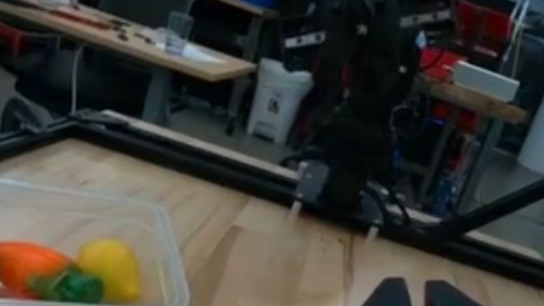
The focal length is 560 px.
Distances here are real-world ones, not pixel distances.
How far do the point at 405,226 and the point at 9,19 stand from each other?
2.32m

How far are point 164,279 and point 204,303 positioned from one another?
0.12 m

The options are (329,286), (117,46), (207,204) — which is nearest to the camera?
(329,286)

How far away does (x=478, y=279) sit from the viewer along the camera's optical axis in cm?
71.6

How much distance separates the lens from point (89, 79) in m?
3.06

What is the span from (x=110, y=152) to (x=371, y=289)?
41.7 cm

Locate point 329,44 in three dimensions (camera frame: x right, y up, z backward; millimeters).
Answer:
(61, 111, -594)

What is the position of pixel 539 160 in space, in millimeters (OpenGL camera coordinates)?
(2497, -57, -4965)

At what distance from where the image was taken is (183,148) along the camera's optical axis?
86.2 cm

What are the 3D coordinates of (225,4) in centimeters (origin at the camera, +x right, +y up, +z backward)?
(-41.5, 140.3, -570.7)

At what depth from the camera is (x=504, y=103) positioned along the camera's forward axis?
253.2 cm

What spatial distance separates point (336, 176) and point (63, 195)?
0.39 meters

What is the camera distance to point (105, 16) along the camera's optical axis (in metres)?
3.15

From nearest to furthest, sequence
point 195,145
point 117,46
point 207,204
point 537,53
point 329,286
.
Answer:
1. point 329,286
2. point 207,204
3. point 195,145
4. point 117,46
5. point 537,53

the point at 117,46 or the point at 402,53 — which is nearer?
the point at 402,53

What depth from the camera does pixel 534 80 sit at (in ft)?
16.27

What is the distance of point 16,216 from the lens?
467mm

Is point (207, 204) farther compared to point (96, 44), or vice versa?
point (96, 44)

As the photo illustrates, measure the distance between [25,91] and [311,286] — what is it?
301.9 cm

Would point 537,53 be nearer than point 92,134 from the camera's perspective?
No

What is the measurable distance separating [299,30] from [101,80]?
2607mm

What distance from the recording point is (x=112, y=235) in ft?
1.55

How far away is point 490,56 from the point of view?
13.502 feet
